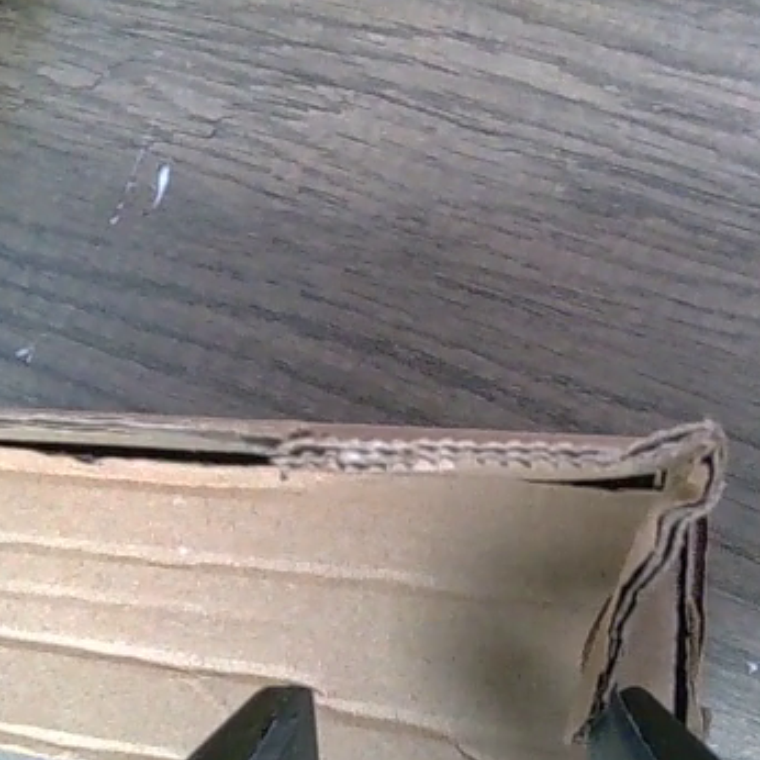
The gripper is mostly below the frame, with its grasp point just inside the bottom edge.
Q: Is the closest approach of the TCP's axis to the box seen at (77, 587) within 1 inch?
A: no
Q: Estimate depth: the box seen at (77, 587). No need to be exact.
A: roughly 5 inches
